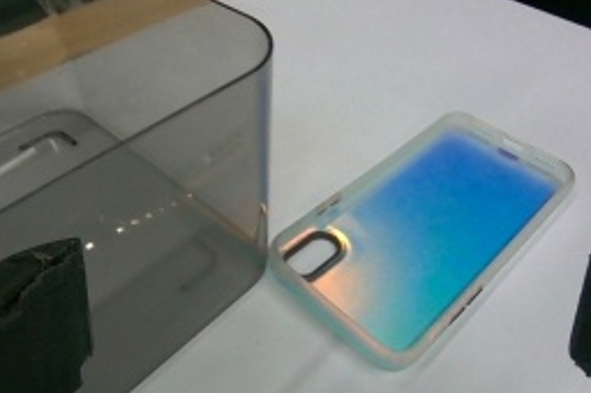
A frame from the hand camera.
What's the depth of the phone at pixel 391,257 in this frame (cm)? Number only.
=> 22
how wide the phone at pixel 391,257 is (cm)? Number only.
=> 8
